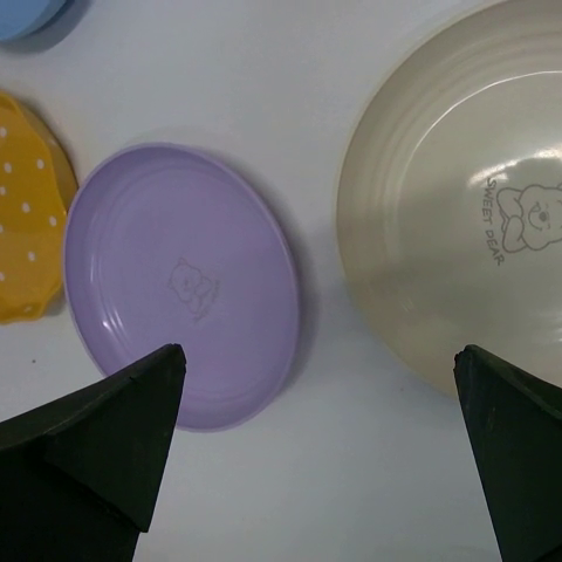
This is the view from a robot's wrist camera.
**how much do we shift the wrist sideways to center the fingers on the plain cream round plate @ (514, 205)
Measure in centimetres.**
right: 10

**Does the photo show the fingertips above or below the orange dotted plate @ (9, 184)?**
below

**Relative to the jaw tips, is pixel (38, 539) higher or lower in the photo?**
lower

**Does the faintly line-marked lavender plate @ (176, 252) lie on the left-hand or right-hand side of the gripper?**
left

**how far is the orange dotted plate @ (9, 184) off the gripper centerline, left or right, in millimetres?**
left: 257

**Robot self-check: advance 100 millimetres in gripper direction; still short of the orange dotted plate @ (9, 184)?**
yes

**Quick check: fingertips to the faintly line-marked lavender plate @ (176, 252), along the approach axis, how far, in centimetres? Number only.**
15

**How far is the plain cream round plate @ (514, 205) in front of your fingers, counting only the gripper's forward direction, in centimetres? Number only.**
10

